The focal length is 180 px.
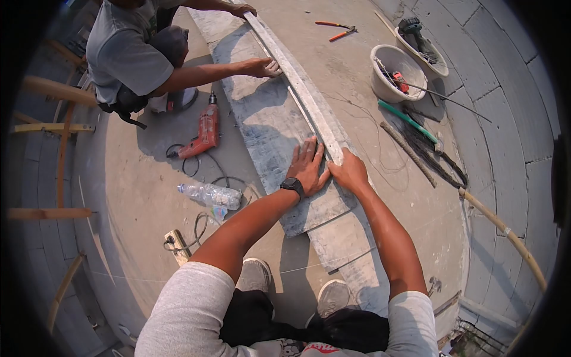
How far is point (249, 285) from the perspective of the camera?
1.736ft

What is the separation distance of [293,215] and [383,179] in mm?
353

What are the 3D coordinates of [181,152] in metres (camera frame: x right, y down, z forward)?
(-0.378, -0.105, 0.585)

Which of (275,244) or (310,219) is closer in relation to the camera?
(310,219)

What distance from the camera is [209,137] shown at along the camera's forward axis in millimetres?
575

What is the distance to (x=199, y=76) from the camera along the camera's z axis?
0.419 meters

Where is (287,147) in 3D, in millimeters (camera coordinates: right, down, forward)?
(6, -104, 555)

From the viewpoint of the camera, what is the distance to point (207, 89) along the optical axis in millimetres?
645

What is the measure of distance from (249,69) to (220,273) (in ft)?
1.700

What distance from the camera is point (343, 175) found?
43.3 cm

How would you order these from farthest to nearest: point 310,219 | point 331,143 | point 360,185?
point 310,219 > point 331,143 > point 360,185

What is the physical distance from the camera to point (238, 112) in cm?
57.4

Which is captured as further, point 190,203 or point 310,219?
point 190,203

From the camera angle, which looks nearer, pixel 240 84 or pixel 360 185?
pixel 360 185

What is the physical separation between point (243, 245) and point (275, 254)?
1.012 ft

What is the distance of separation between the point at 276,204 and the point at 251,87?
434 mm

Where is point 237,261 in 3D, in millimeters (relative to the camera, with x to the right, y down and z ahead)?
(-78, 132, 273)

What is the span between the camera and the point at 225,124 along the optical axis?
63.2 centimetres

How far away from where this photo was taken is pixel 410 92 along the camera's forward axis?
55.4cm

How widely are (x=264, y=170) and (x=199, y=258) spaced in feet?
1.166

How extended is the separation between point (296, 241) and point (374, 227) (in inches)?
11.45

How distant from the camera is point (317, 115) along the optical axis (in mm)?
486

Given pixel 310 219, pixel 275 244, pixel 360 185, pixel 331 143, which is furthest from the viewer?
pixel 275 244
